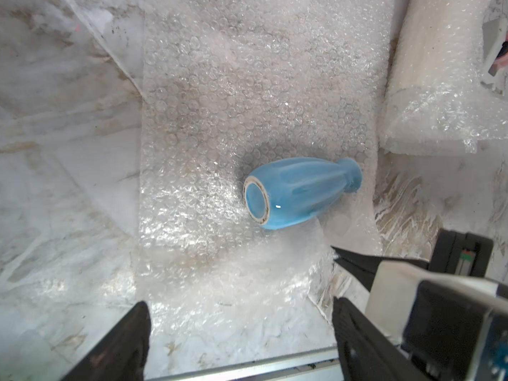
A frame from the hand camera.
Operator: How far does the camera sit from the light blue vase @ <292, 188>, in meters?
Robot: Estimated at 0.203 meters.
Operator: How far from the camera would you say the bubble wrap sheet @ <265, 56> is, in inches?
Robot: Estimated at 9.8 inches.
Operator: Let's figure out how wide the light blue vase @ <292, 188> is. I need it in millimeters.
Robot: Around 53 millimeters, I'd say.
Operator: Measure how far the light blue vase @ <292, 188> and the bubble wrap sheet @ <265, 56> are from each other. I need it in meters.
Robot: My estimate is 0.134 meters.
